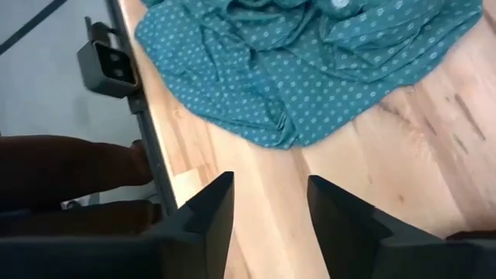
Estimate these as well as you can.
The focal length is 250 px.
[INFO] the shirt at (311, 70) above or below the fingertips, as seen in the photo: above
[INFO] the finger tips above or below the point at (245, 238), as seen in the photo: above
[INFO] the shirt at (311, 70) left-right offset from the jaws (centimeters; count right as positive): 4.0
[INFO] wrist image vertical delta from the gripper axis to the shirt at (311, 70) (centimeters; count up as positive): 3.8
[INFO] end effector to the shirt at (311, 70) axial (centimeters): 11.7
